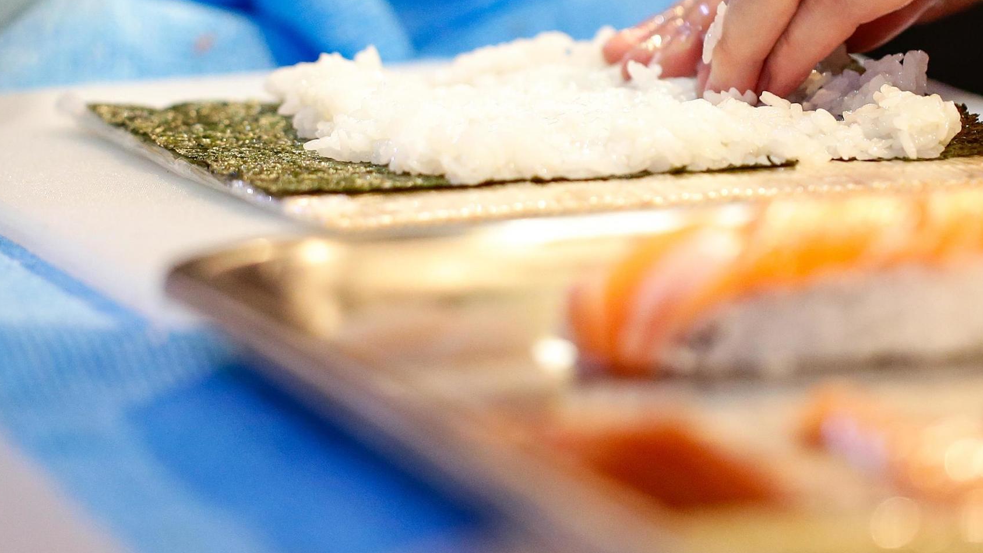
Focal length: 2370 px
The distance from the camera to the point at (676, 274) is 37.0 centimetres.
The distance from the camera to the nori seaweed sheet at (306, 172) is 48.6 centimetres.
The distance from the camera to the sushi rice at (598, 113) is 50.4 centimetres.
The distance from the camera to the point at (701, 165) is 48.9 centimetres.
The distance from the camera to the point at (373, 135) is 49.7 centimetres.
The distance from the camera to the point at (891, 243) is 37.5 centimetres.
